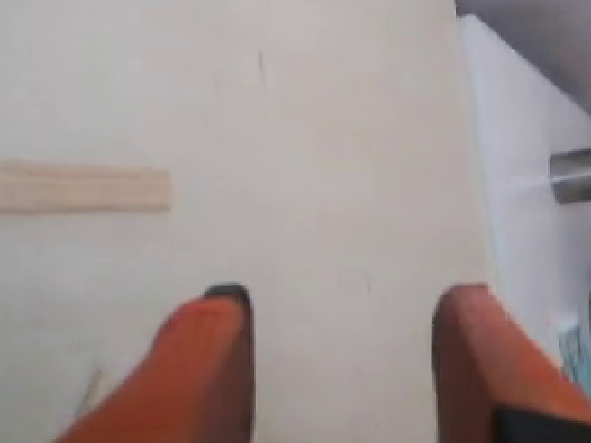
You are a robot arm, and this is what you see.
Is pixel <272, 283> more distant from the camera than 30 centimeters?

yes

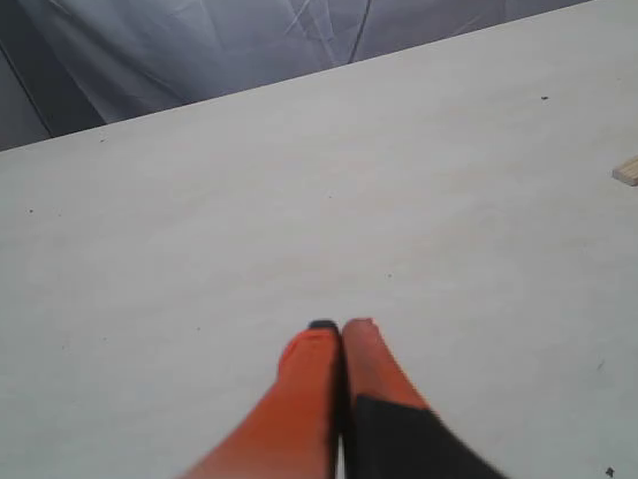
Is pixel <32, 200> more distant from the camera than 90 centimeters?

no

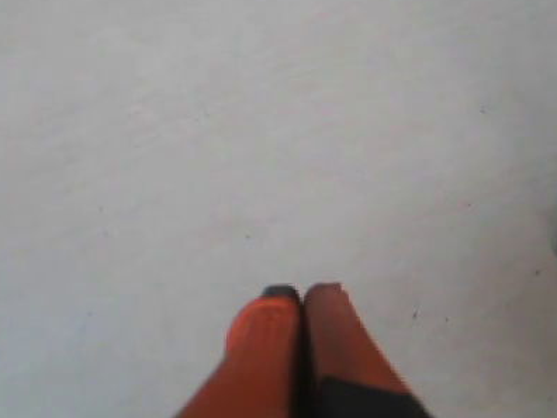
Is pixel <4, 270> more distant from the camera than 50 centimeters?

no

